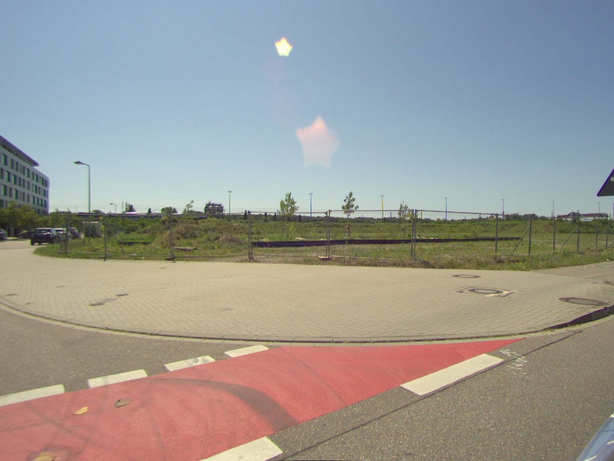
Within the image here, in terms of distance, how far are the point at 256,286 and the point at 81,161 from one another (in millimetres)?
34482

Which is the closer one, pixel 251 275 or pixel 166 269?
pixel 251 275

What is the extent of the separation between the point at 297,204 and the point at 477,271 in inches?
1470

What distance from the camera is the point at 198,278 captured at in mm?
10746

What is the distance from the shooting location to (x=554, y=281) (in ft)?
31.0

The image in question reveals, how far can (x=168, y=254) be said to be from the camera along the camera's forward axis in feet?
54.5

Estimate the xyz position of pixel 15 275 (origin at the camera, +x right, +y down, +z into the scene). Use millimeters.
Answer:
(-9568, 1412, 12782)

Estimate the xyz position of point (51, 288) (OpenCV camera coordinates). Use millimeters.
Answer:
(-6526, 1417, 9926)

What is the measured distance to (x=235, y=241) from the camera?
25.1 metres

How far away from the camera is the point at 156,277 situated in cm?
1129

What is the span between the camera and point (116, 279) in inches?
438

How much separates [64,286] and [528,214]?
56.8 feet

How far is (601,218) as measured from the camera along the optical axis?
23325mm

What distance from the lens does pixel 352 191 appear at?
46.7 meters

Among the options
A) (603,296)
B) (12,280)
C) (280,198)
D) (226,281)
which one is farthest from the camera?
(280,198)

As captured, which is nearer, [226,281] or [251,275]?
[226,281]

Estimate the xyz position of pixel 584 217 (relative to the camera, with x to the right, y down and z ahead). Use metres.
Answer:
(15.92, -0.71, 21.47)

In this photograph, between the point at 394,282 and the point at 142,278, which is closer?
the point at 394,282

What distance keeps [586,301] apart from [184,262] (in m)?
12.9

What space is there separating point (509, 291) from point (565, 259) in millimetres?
8253

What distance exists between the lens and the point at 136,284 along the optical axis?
1010 cm

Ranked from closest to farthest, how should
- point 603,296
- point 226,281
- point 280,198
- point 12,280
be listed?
1. point 603,296
2. point 226,281
3. point 12,280
4. point 280,198

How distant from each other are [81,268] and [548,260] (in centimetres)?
1692
